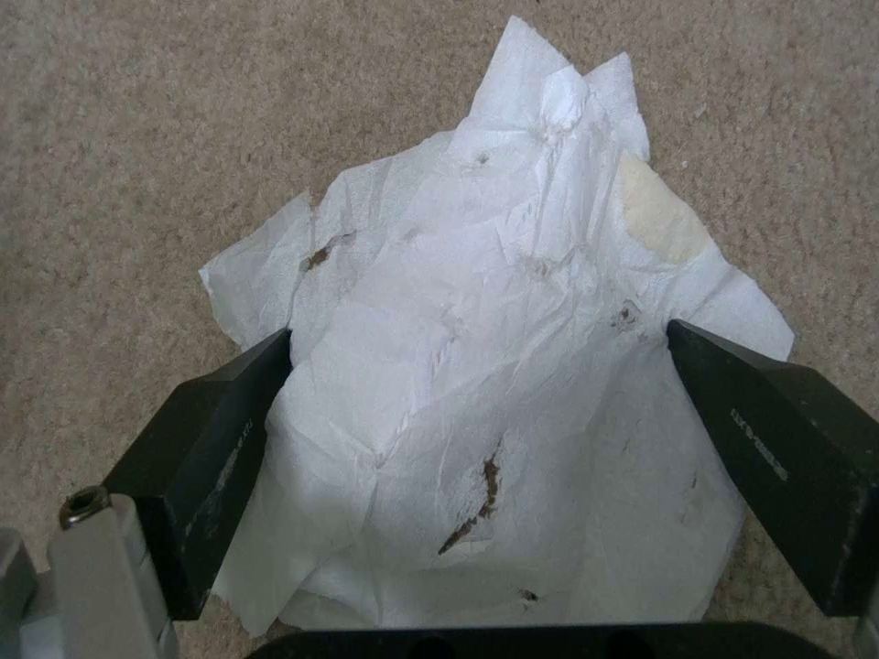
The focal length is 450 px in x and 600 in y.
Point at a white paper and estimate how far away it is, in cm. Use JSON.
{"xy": [490, 454], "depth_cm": 9.8}
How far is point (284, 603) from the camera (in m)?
0.097
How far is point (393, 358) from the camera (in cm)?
9.8
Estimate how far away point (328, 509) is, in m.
0.095
